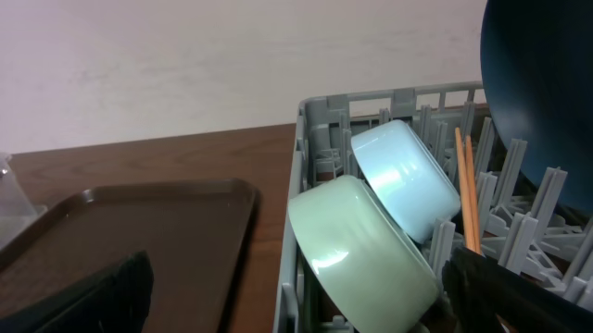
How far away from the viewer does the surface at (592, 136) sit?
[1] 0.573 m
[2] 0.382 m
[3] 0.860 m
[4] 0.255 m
4
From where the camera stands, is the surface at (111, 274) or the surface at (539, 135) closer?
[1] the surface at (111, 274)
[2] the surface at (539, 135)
1
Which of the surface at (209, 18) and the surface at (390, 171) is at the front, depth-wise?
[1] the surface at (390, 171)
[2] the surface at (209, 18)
1
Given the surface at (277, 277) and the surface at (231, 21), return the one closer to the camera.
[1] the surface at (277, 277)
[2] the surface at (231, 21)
1
